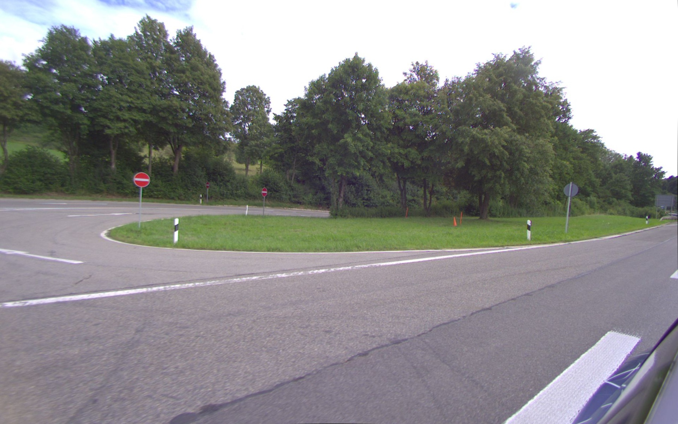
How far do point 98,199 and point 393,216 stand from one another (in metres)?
28.2

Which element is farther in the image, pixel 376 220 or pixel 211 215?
pixel 376 220

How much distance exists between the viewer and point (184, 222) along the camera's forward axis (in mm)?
23780

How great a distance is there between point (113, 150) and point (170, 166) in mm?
5915

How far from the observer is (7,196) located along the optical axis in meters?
27.9

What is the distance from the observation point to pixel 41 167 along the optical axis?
104 feet

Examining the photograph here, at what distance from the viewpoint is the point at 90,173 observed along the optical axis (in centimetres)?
3681

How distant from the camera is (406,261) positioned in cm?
955

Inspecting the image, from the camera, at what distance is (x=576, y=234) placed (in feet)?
61.4

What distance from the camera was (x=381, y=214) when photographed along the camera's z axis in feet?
117

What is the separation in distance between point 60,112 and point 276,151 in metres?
26.9

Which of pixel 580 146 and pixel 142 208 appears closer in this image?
pixel 142 208

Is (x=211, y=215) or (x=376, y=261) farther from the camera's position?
(x=211, y=215)

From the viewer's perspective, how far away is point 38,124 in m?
30.3

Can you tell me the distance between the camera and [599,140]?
49338mm

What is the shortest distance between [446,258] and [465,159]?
20888mm

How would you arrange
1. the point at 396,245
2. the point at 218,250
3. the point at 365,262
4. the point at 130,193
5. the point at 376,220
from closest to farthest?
the point at 365,262, the point at 218,250, the point at 396,245, the point at 376,220, the point at 130,193

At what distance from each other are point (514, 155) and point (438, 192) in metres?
38.4

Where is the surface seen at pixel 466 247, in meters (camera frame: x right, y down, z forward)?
(4.99, 1.46, 13.27)

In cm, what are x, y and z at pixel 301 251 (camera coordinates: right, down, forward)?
(-112, 142, 1198)

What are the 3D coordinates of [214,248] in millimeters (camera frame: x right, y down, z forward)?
(-4334, 1421, 12663)

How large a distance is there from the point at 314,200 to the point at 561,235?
1424 inches

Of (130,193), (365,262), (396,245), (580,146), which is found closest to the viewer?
(365,262)
